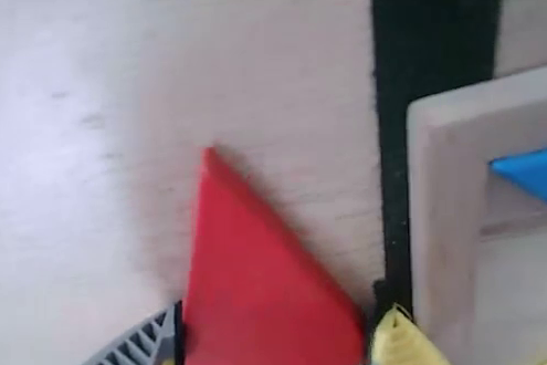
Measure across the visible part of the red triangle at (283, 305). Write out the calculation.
Actual size ≈ 4.3 cm
Edge pixels: (187, 291), (364, 317)
Apparent size = √((364 - 187)² + (317 - 291)²) = 179 px
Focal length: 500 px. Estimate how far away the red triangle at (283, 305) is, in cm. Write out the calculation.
Depth = focal length × actual size / apparent size = 500 × 4.3 / 179 = 12.0 cm
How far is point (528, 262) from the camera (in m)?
0.105
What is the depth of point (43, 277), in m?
0.112
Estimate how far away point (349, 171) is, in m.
0.093
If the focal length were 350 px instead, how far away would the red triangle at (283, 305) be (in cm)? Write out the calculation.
Depth = focal length × actual size / apparent size = 350 × 4.3 / 179 = 8.4 cm
